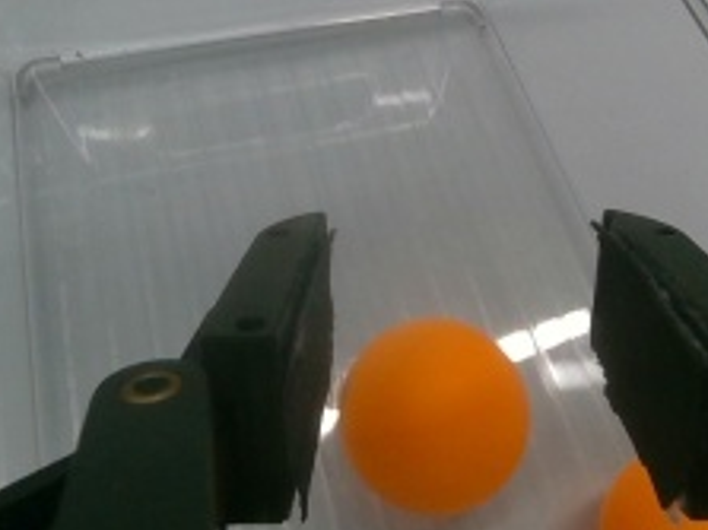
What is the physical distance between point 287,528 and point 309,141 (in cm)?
10.7

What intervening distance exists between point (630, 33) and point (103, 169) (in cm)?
18.2

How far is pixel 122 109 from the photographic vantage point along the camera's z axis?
0.207 metres

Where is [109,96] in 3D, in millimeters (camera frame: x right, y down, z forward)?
(-73, -51, 208)

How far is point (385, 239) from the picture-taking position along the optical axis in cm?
19.5

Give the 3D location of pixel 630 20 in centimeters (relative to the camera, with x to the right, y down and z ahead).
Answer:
(10.0, -8.8, 23.8)

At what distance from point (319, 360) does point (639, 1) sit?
0.715ft

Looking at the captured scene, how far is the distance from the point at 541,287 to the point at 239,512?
13.3cm

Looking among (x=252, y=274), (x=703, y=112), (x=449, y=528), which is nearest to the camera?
(x=252, y=274)

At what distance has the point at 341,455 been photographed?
0.171m

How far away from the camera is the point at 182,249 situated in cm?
19.0

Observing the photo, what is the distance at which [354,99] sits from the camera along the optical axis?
0.214m

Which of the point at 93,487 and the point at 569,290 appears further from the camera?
the point at 569,290

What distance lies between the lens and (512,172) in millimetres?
207

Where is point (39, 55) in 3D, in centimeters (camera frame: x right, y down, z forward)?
(-9.5, -6.4, 21.2)

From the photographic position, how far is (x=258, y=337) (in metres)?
0.072

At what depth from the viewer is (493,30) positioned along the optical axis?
23.0cm

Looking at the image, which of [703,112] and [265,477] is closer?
[265,477]

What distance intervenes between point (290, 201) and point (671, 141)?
12.5 centimetres

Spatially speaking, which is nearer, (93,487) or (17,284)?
(93,487)

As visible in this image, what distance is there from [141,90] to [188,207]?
0.044 metres

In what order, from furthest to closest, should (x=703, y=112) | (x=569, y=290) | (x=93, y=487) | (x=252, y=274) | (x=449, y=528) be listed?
(x=703, y=112) > (x=569, y=290) > (x=449, y=528) > (x=252, y=274) > (x=93, y=487)

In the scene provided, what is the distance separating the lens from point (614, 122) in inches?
8.57
